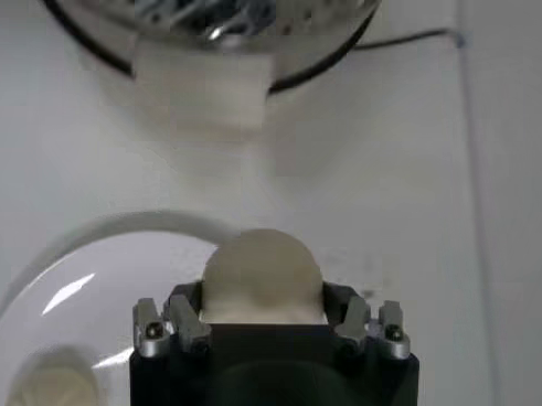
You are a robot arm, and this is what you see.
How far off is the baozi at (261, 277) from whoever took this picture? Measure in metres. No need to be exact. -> about 0.22 metres
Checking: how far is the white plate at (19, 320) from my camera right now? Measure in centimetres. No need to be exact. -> about 32 centimetres
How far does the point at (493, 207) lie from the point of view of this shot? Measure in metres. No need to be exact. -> about 0.47 metres
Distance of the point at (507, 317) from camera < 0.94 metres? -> yes
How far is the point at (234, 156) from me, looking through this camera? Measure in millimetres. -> about 418 millimetres
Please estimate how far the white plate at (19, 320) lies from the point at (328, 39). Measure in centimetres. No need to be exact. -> about 36 centimetres
